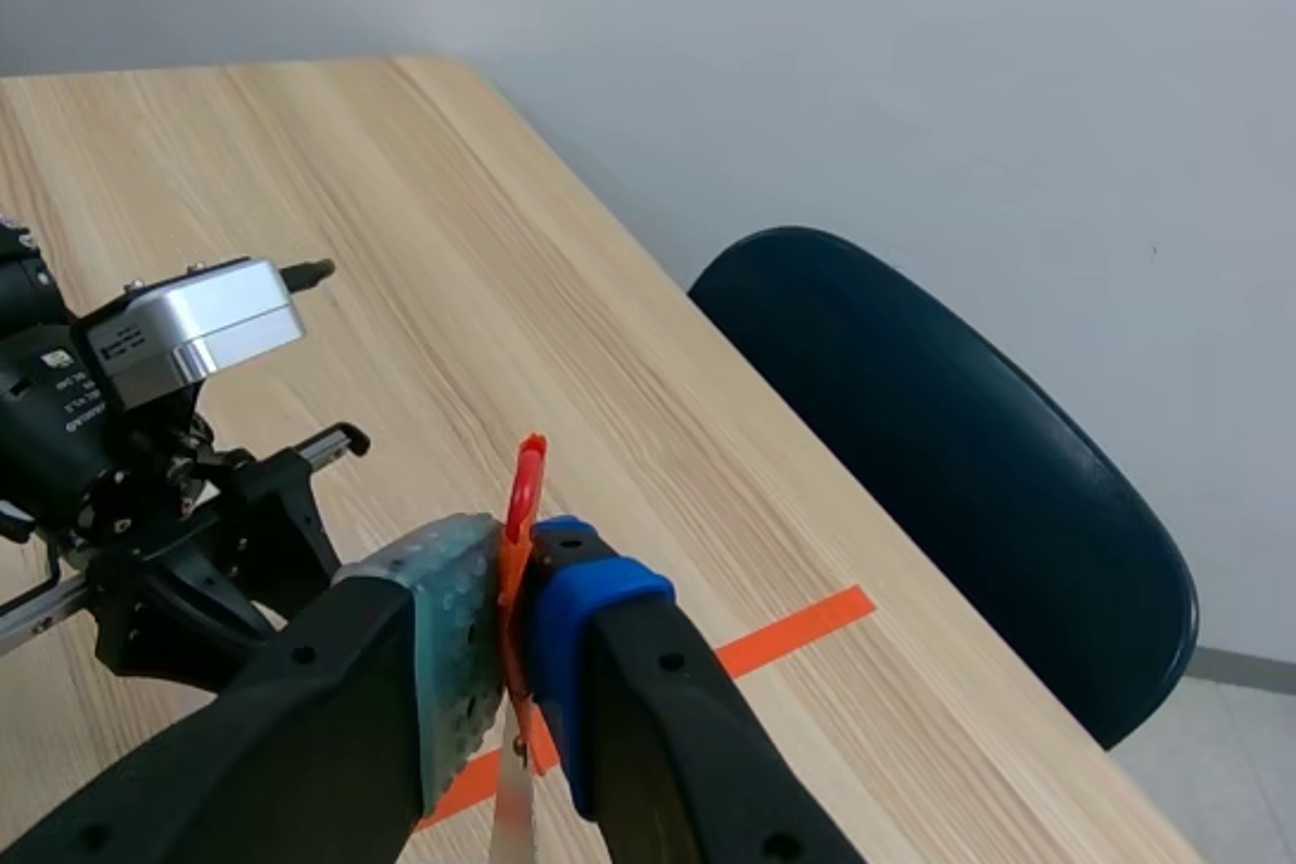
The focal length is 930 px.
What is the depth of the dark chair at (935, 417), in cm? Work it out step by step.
True size ≈ 40.5 cm
Opposite edges: (764, 230), (1176, 680)
Size in pixels = √((1176 − 764)² + (680 − 230)²) = 610 px
Distance from the camera = focal length × true size / size in pixels = 930 × 40.5 / 610 = 61.7 cm
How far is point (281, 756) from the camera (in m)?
0.08
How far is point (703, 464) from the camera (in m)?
0.60
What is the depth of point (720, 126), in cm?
90.0
